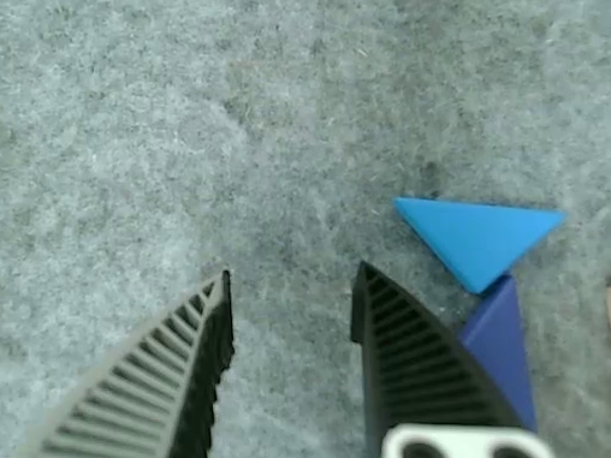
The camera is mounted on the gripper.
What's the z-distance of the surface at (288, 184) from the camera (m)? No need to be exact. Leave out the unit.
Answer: 0.16
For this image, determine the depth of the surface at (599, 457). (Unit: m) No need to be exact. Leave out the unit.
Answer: 0.15
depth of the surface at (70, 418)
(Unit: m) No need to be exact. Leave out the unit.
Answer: 0.08
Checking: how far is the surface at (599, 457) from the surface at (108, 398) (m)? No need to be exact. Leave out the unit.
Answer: 0.14
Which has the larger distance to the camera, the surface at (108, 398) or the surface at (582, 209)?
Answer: surface at (582, 209)
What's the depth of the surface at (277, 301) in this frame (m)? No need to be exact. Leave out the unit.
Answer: 0.15
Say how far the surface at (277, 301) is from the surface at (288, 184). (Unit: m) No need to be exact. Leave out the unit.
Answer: 0.03
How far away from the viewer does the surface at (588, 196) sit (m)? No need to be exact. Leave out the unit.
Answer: 0.16
